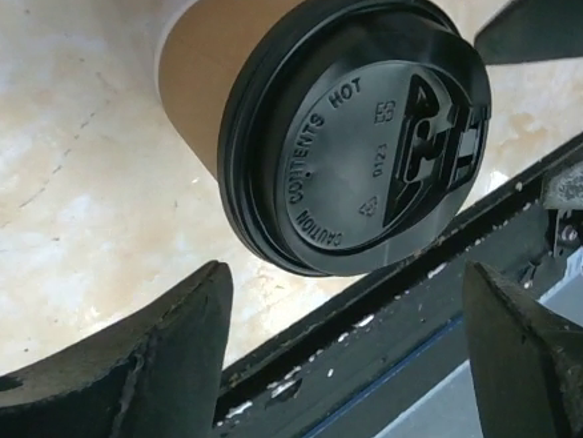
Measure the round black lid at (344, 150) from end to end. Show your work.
Physical size ≈ 8.4 cm
Edges: (282, 267), (425, 0)
Size in pixels = √((425 - 282)² + (267 - 0)²) = 303 px
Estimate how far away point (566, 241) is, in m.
0.488
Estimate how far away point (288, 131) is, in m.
0.137
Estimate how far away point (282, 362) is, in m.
0.338
